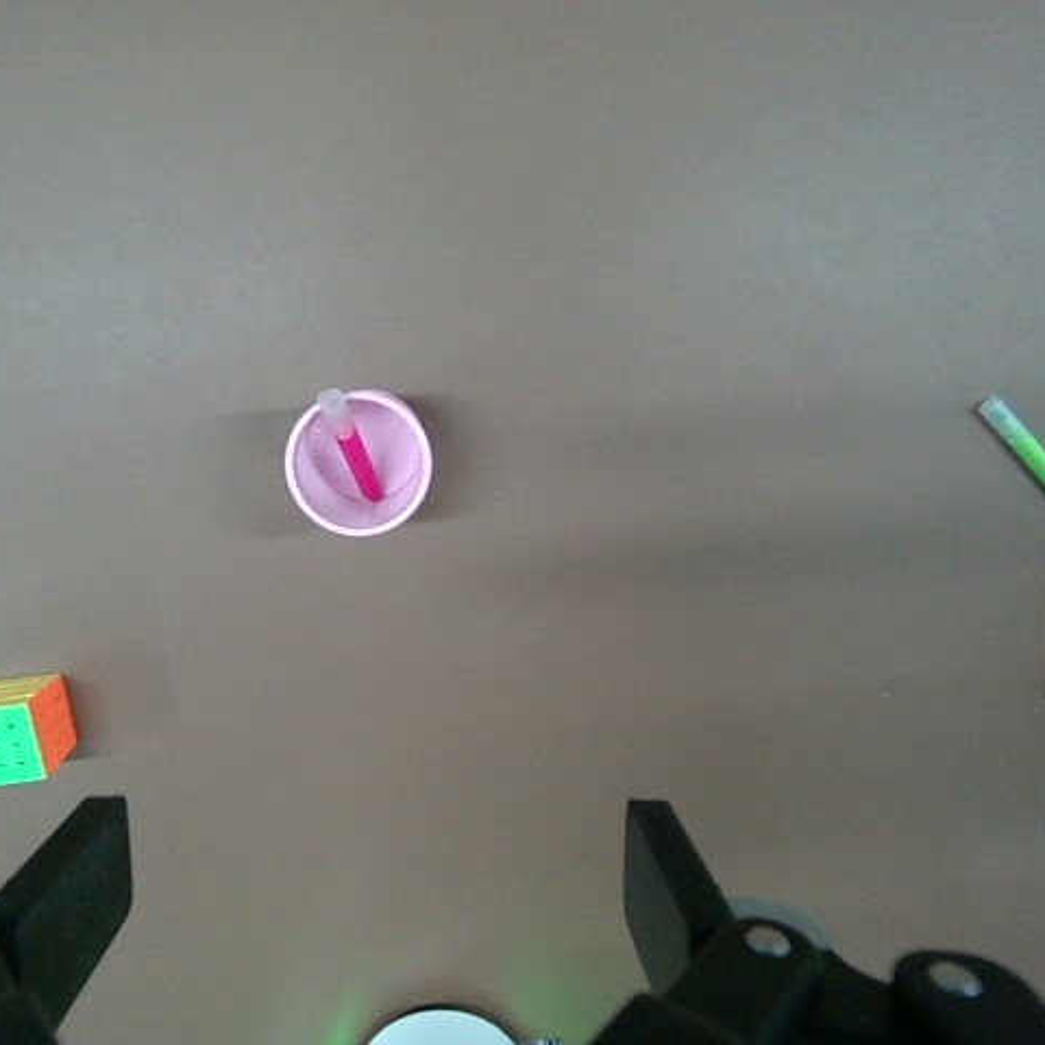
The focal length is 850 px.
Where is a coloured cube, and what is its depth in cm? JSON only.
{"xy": [11, 730], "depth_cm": 59.8}
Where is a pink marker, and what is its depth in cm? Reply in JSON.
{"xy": [329, 401], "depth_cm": 50.1}
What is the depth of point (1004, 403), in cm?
61.2
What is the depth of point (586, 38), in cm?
56.0
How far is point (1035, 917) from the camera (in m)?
0.701
